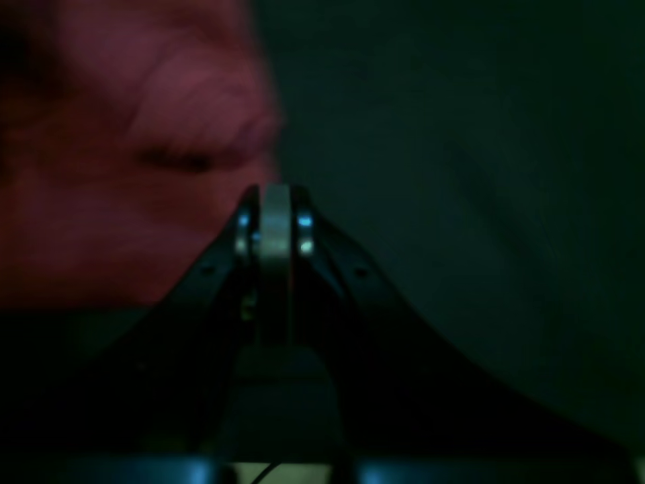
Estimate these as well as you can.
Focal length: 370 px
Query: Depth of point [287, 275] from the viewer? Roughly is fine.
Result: The camera is 9 cm from point [287, 275].
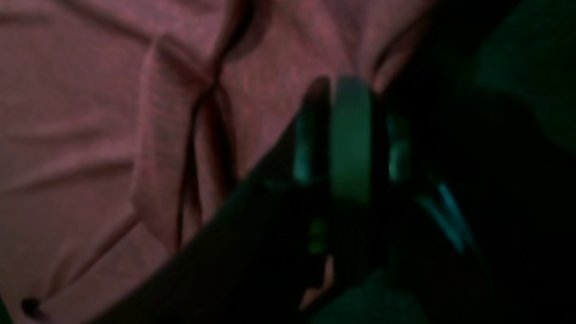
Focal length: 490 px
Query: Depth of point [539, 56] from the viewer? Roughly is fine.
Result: The camera is 9 cm from point [539, 56].
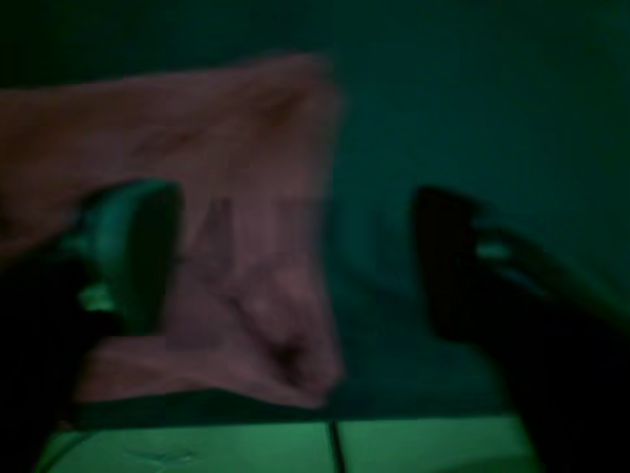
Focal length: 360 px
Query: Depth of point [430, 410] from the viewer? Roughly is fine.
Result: The camera is 25 cm from point [430, 410].
